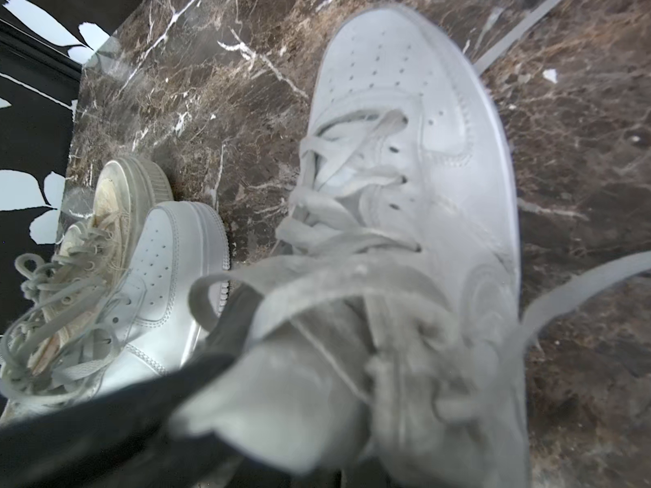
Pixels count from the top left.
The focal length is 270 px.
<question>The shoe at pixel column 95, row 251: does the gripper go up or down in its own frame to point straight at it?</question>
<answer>Down.</answer>
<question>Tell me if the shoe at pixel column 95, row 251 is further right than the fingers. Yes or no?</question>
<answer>No.</answer>
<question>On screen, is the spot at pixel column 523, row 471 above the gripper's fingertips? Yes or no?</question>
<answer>No.</answer>
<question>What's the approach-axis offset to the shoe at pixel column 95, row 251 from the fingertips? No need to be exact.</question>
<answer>17cm.</answer>
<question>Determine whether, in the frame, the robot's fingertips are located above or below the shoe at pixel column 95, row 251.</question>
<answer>Below.</answer>
